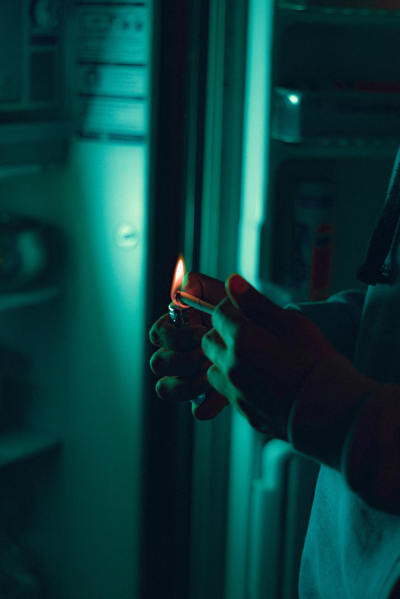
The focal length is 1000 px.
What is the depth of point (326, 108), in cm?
99.4
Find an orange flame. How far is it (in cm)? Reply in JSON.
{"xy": [178, 276], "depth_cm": 74.8}
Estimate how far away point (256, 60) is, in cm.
98.8
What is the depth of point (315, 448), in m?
0.587
